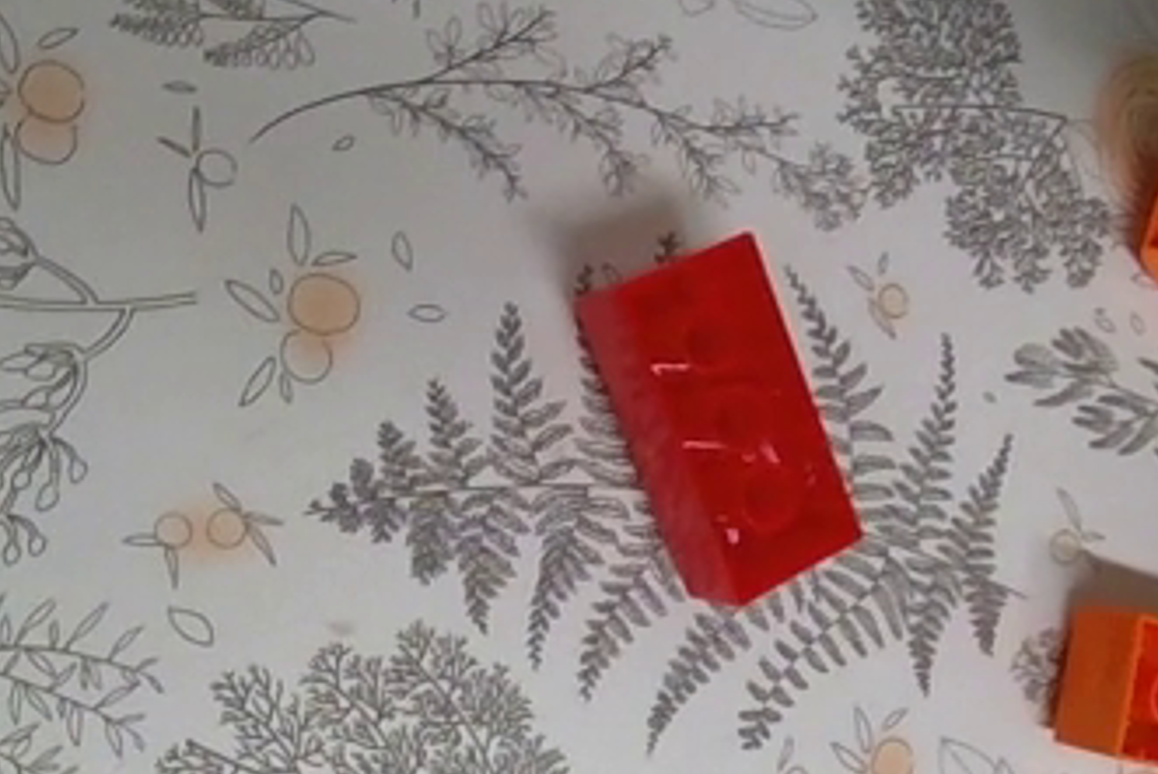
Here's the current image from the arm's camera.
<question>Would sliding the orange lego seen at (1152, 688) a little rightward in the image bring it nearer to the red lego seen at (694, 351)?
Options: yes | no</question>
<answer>no</answer>
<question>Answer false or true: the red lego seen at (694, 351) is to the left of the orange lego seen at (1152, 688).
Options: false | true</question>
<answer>true</answer>
